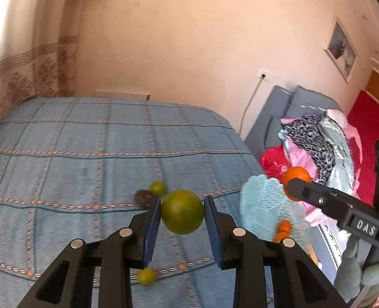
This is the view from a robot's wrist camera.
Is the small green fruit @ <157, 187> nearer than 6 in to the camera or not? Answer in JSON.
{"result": false}
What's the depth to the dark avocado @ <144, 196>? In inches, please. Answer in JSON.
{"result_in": 11.1}
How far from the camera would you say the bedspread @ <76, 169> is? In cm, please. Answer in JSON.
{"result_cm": 28.8}
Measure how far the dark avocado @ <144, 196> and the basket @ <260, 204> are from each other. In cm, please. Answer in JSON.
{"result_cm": 27.2}
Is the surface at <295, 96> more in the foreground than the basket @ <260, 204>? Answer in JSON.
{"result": false}
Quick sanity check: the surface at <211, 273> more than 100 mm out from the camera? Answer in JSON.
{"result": true}
